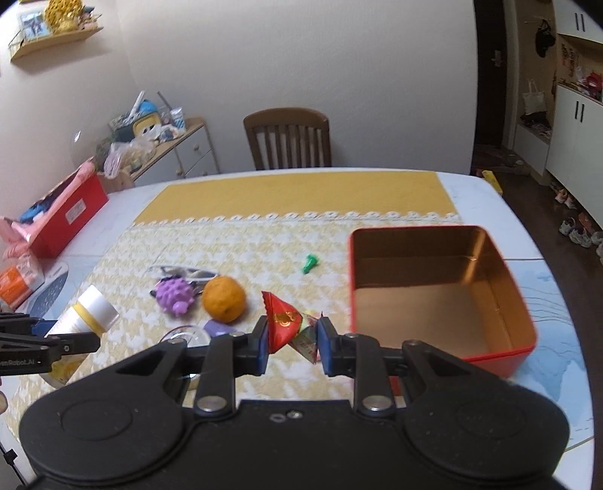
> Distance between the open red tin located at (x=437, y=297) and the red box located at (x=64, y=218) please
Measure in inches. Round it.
Just about 35 in.
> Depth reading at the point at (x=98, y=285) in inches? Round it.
I'd say 17 in.
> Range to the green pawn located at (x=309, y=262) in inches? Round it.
Estimated at 15 in.
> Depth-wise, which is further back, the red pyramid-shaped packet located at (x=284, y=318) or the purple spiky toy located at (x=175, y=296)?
The purple spiky toy, by depth.
